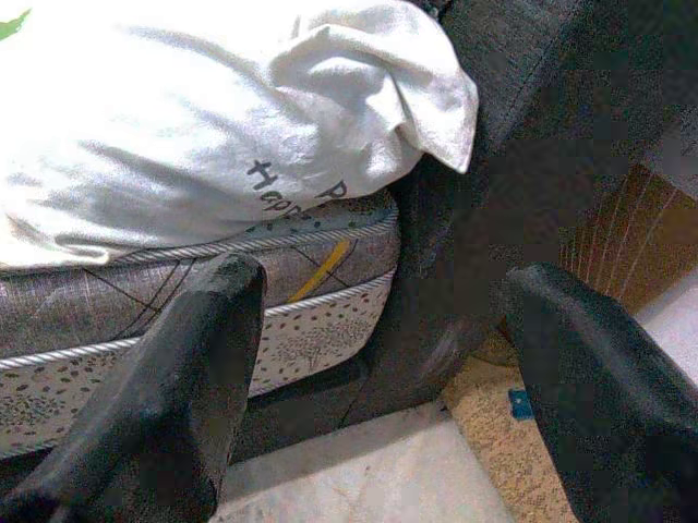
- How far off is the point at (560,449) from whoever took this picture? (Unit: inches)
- Around 3.1 in.
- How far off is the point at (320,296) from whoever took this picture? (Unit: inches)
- Around 16.4 in.
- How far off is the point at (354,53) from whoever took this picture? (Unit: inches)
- Around 11.2 in.
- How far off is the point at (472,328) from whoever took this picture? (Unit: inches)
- Around 23.4 in.
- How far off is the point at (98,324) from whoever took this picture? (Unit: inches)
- Around 12.6 in.
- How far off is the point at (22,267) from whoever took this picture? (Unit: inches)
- Around 11.1 in.
